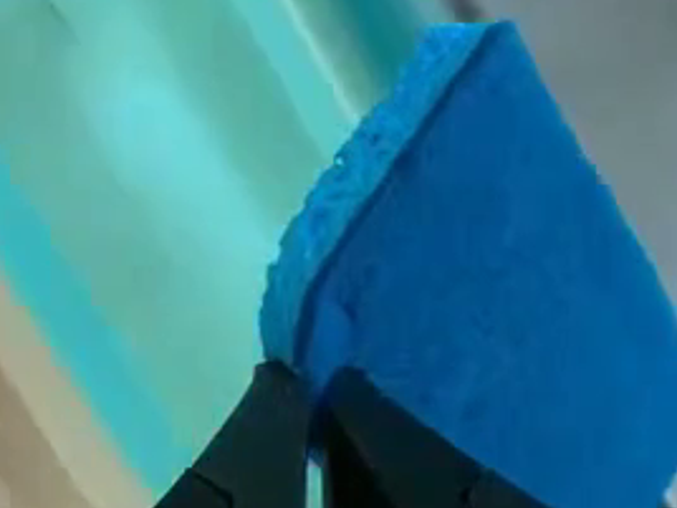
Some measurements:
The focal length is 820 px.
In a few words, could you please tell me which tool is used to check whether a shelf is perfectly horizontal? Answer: A spirit level
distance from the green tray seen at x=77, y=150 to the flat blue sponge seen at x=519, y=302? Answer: 201 millimeters
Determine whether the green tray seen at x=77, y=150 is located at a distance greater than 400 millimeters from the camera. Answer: no
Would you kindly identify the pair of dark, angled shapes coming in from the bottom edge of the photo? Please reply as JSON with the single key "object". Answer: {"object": "gripper fingers"}
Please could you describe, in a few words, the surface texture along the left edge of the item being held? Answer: Rough and bumpy
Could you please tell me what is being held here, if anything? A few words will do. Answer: A flat, blue, sponge-like piece
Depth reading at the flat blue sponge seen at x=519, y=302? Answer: 143 millimeters
